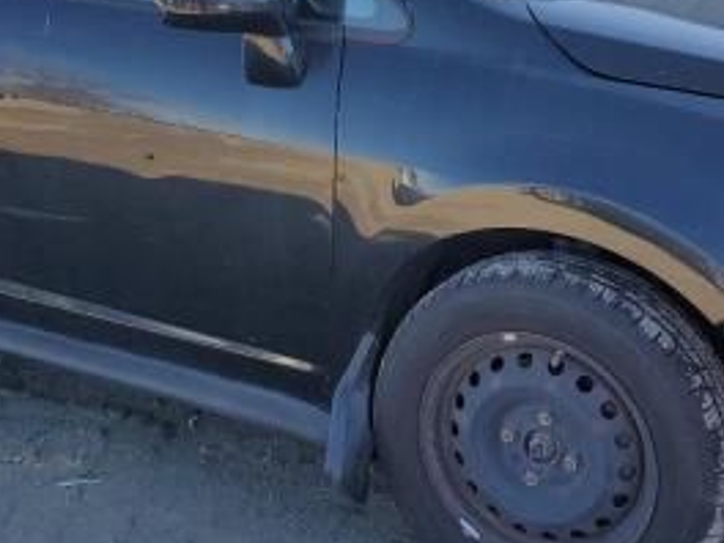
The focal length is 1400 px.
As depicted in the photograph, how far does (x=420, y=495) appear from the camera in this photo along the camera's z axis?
2.98m

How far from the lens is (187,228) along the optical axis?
312 centimetres

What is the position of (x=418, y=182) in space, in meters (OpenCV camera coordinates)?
(0.11, -0.18, 2.79)

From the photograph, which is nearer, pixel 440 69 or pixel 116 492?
pixel 440 69

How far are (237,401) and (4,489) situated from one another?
718mm

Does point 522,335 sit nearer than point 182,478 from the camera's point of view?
Yes

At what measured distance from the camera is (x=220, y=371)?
3242mm

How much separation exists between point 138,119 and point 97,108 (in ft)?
0.39

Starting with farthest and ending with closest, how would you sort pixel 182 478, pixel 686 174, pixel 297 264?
pixel 182 478 → pixel 297 264 → pixel 686 174

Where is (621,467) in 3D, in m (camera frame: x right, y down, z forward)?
(0.50, 0.38, 2.74)

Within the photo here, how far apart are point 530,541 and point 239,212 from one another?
92cm

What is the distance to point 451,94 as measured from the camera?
109 inches

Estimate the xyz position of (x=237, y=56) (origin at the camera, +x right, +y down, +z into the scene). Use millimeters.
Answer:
(-267, -461, 2982)

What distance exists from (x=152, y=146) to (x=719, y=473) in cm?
139

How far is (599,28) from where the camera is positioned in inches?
107

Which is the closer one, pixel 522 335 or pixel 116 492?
pixel 522 335

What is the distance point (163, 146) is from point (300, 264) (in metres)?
0.41

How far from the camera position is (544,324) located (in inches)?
106

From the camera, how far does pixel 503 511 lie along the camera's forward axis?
2.90m

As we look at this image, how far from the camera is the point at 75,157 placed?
3239 millimetres

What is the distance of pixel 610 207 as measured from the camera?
260 cm

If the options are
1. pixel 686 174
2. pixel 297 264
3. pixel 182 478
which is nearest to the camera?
pixel 686 174

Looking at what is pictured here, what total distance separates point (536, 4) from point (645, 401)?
2.68 feet
